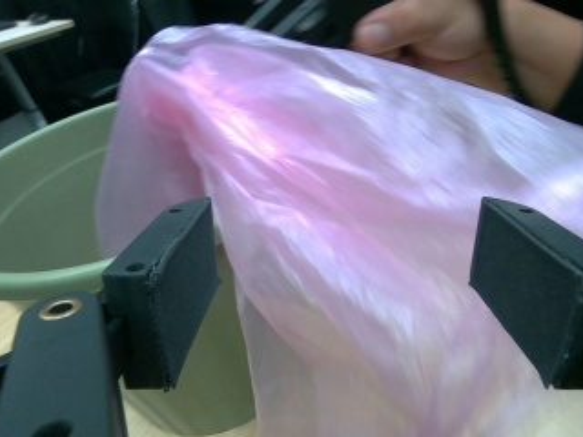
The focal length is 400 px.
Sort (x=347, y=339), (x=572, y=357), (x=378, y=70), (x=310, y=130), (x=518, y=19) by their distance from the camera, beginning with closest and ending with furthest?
(x=572, y=357) → (x=347, y=339) → (x=310, y=130) → (x=378, y=70) → (x=518, y=19)

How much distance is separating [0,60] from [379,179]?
2.120 metres

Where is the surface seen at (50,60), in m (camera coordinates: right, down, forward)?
(-1.170, -0.766, 1.960)

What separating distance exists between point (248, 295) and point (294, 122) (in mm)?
61

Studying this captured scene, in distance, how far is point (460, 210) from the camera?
11.8 cm

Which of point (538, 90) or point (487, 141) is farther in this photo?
point (538, 90)

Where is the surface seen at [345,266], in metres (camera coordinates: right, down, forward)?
(0.015, 0.013, 0.107)

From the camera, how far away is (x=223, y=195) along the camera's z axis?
0.397 feet

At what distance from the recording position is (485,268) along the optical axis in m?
0.092

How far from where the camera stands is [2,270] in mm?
245

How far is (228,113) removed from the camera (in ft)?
0.447

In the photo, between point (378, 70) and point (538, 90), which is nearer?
point (378, 70)

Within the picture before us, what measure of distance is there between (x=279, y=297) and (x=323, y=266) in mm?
14

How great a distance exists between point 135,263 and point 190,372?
19.1cm

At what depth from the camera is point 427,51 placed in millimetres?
237

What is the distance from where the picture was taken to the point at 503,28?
0.227 metres

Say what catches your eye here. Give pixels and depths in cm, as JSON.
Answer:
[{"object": "bucket", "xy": [10, 237], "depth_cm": 26.2}, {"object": "bag", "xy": [356, 182], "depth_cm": 12.2}]

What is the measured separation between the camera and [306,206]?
4.70 inches
